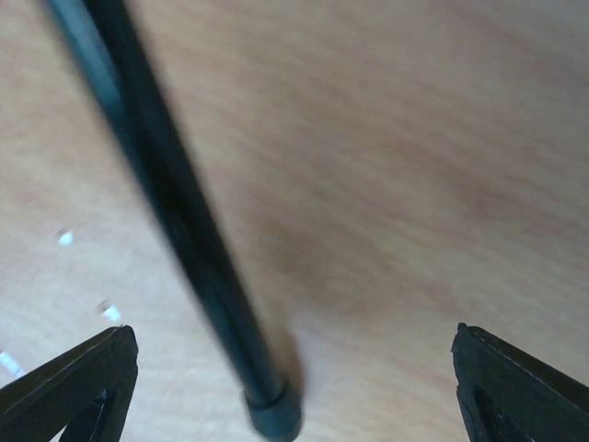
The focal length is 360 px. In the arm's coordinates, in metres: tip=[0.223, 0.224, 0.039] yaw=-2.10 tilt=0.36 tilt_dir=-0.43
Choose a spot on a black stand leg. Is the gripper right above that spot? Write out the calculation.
Black stand leg: pixel (97, 27)
Spot straight below the gripper: (298, 305)
Gap right in the image ≈ -0.032 m
Gap up in the image ≈ 0.068 m
Image right, in the arm's axes = (cos(yaw), sin(yaw)) = (cos(-2.10), sin(-2.10)) = (-0.505, -0.863)
Image up, in the arm's axes = (-sin(yaw), cos(yaw)) = (0.863, -0.505)
Move = gap right × image right + gap up × image up = -0.032 × (-0.505, -0.863) + 0.068 × (0.863, -0.505) = (0.075, -0.007) m
Goal = tip + move = (0.223, 0.224) + (0.075, -0.007) = (0.298, 0.217) m
Length of the move = √(0.075² + (-0.007)²) = 0.075 m
Lined up (within 0.02 m)? 0.075 ≥ 0.02, so no
